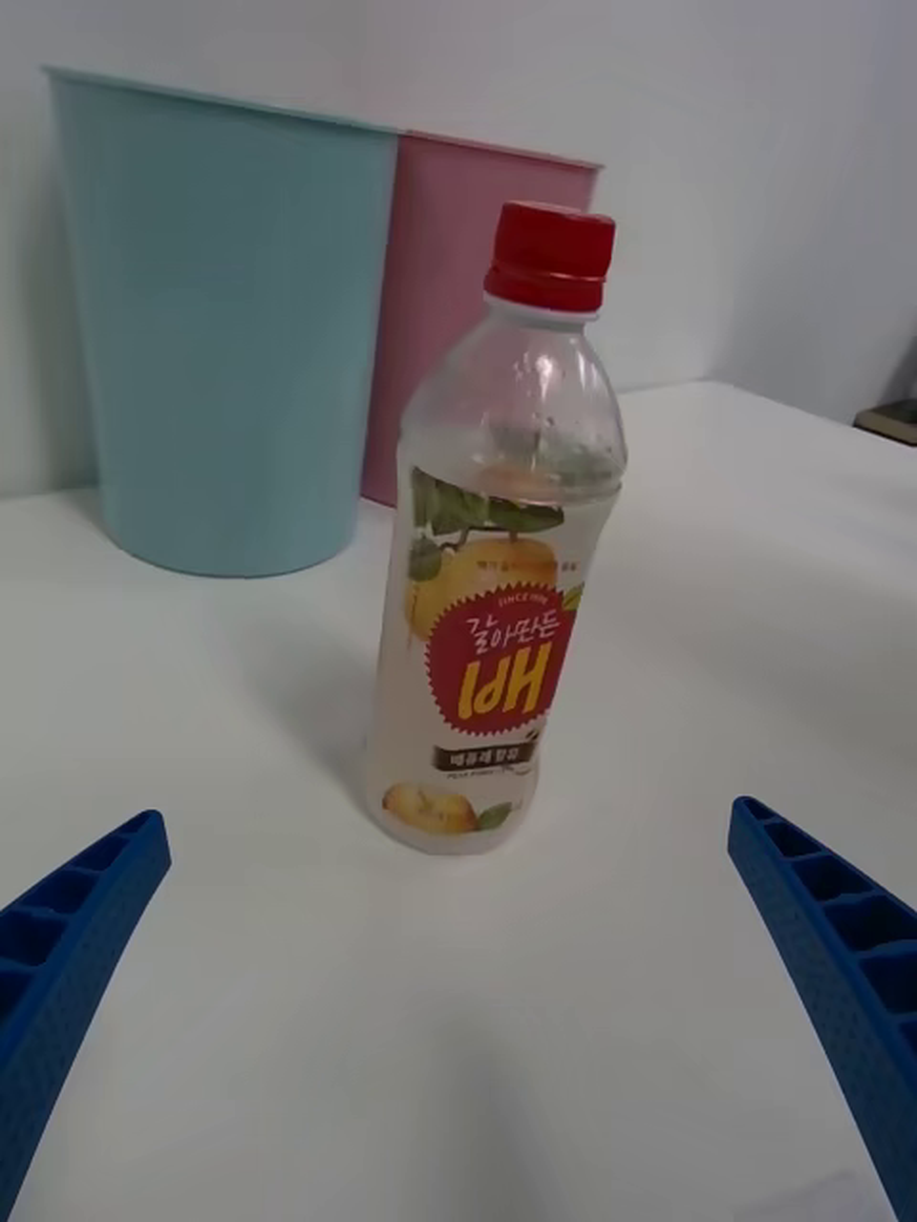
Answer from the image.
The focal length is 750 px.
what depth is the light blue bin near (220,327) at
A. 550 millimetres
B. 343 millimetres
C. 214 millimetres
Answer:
B. 343 millimetres
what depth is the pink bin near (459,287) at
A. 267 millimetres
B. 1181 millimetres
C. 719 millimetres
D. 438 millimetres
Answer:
D. 438 millimetres
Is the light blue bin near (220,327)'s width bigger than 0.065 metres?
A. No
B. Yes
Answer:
B. Yes
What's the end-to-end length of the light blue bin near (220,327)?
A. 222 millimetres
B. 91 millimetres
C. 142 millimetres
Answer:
A. 222 millimetres
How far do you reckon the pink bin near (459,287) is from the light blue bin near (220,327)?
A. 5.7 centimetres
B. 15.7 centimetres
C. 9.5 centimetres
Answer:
B. 15.7 centimetres
